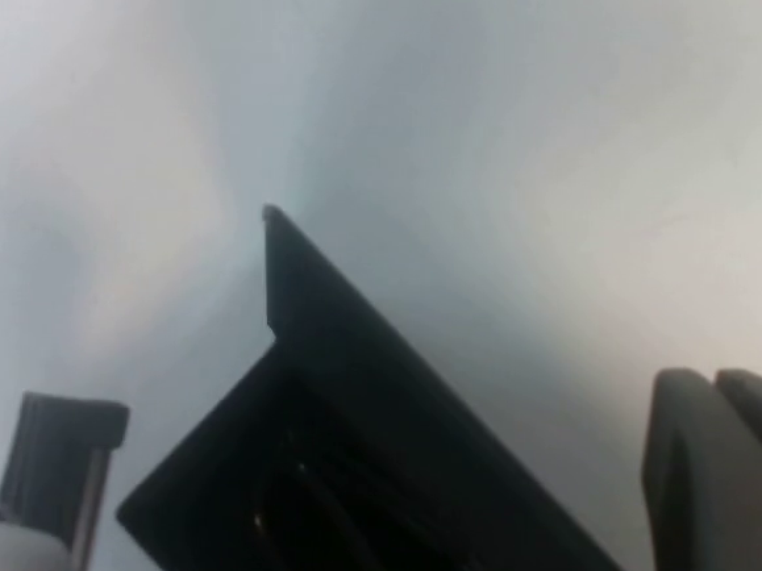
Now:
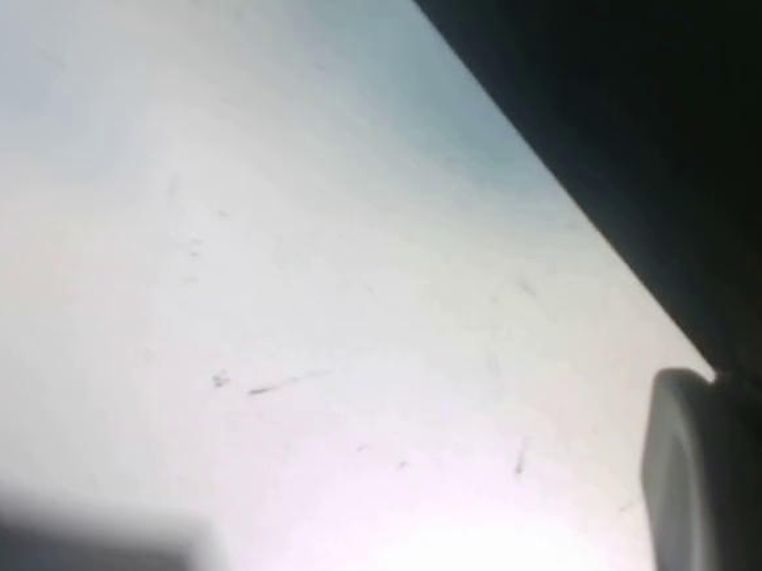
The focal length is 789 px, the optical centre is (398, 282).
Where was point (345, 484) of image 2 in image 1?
out of view
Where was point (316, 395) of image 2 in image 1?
out of view
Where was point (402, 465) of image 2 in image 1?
out of view
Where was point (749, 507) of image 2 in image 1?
on the gripper
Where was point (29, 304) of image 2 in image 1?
out of view
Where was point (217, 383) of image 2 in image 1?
out of view
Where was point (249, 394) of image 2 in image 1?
out of view
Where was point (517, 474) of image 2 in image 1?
out of view
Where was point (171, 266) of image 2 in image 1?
out of view
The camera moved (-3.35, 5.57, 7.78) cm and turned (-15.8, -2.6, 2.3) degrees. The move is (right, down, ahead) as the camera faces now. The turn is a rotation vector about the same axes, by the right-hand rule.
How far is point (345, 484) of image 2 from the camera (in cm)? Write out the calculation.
In image 1: out of view, so can't triangulate
Depth ~ 20.3 cm
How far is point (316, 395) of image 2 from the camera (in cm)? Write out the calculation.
In image 1: out of view, so can't triangulate
Depth ~ 19.5 cm
